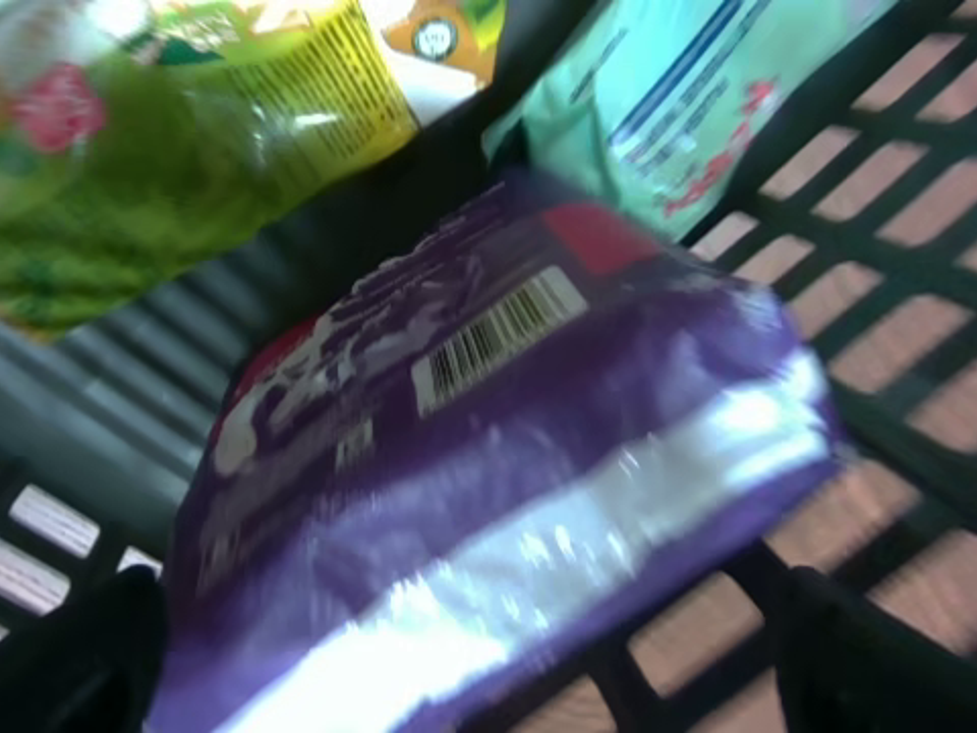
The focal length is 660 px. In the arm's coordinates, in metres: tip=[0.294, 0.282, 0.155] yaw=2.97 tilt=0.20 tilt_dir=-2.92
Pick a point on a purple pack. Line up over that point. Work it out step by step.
Purple pack: at (518, 440)
Spot straight below the gripper: (448, 585)
Gap right in the picture ≈ 0.012 m
Gap up in the picture ≈ 0.020 m
Picture right, in the arm's axes = (cos(yaw), sin(yaw)) = (cos(2.97), sin(2.97)) = (-0.985, 0.171)
Picture up, in the arm's axes = (-sin(yaw), cos(yaw)) = (-0.171, -0.985)
Move = gap right · picture right + gap up · picture up = 0.012 · (-0.985, 0.171) + 0.020 · (-0.171, -0.985) = (-0.015, -0.018) m
New position = tip + move = (0.294, 0.282) + (-0.015, -0.018) = (0.279, 0.264) m
Length of the move = √((-0.015)² + (-0.018)²) = 0.023 m
Lined up before the move (within 0.02 m)? 0.023 ≥ 0.02, so no
